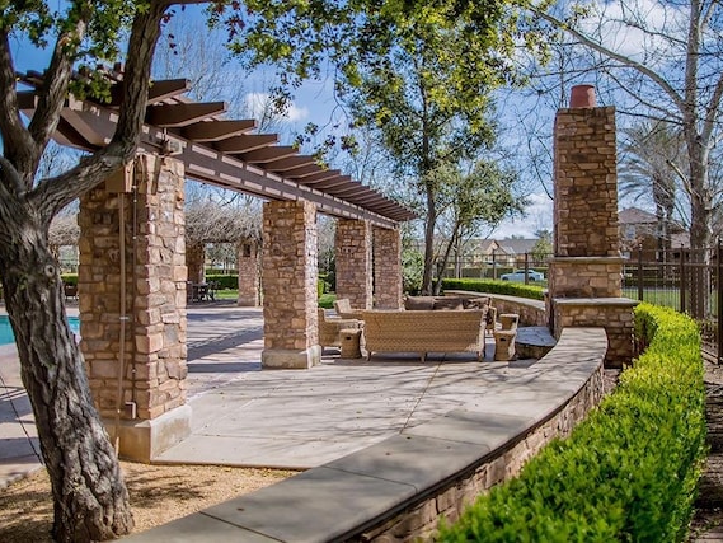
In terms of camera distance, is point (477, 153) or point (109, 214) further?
point (477, 153)

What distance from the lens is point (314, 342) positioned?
978 cm

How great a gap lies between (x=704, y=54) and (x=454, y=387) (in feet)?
14.2

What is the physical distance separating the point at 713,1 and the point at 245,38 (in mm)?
4010

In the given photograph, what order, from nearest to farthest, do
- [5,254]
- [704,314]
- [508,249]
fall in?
[5,254], [704,314], [508,249]

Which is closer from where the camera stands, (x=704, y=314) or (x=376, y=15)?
(x=376, y=15)

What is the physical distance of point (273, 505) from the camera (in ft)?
7.38

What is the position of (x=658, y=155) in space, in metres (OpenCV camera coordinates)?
(7.73, -3.01, 16.29)

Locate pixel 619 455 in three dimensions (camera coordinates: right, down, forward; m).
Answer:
(1.05, 0.75, 2.56)

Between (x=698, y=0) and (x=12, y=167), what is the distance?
791cm

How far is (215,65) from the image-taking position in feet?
71.2

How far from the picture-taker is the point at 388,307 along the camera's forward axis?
18223 mm

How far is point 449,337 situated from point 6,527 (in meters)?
6.65

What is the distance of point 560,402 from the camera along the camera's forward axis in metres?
3.98

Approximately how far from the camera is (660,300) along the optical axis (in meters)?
12.6

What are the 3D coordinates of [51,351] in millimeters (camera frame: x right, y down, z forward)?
(-1747, 451, 3597)

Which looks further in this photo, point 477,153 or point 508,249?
point 508,249

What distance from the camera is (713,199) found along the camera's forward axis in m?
15.4

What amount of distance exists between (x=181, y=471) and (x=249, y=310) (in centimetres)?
1633

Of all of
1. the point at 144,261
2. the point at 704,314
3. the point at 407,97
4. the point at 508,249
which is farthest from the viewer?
the point at 508,249

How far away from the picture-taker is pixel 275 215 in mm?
9582

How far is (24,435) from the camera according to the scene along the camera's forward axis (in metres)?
5.96

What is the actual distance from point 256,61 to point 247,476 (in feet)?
11.6
